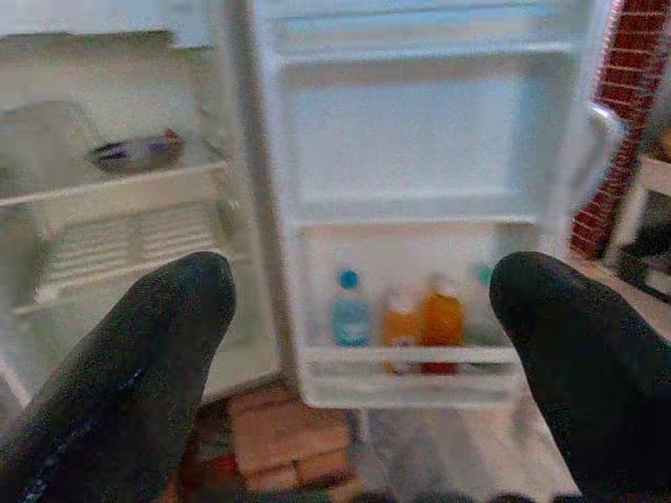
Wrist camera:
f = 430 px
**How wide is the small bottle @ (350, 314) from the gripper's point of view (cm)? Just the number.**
5.7

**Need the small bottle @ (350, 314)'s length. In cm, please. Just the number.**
12.2

